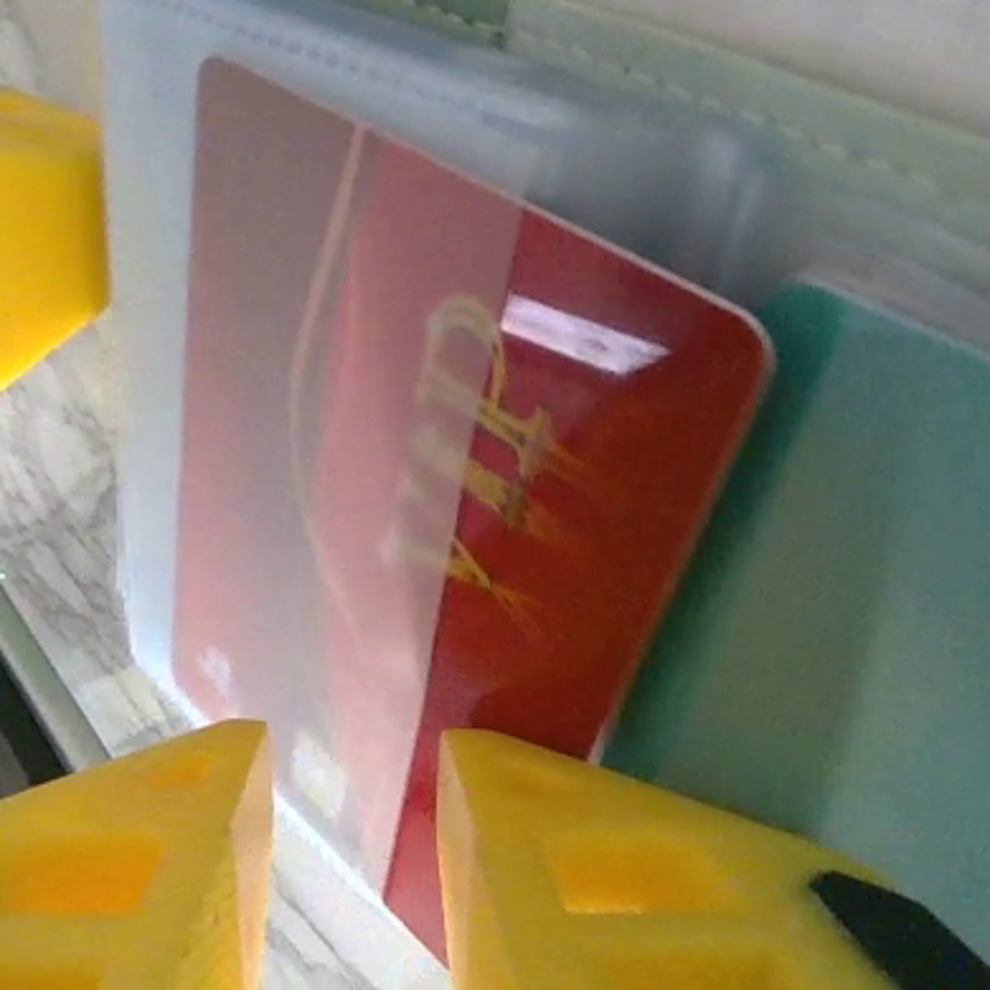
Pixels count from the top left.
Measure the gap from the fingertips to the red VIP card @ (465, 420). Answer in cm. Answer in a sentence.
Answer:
The red VIP card @ (465, 420) sits 3.8 cm from the gripper's fingertips.
